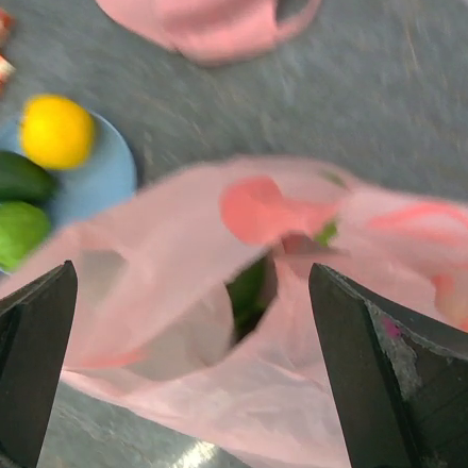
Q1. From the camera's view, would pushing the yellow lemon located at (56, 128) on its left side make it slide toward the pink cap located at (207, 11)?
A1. yes

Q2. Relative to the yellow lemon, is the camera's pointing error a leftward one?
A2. no

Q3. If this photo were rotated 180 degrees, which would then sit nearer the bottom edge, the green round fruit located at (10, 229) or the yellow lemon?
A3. the yellow lemon

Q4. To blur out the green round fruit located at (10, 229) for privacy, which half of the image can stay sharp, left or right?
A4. right

